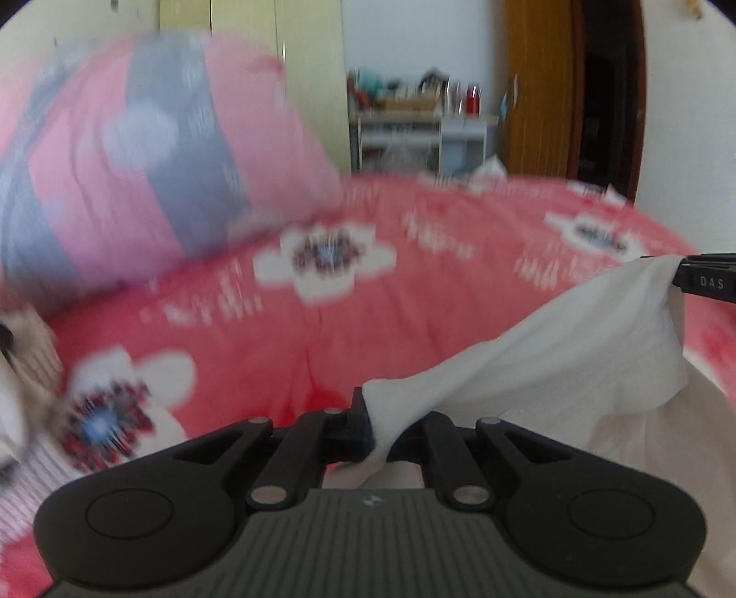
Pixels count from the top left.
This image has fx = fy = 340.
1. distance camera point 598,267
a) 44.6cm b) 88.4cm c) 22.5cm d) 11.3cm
a
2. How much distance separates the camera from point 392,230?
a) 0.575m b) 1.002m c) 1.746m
a
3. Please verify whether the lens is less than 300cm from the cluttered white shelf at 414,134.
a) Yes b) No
a
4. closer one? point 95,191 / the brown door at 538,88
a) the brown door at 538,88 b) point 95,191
b
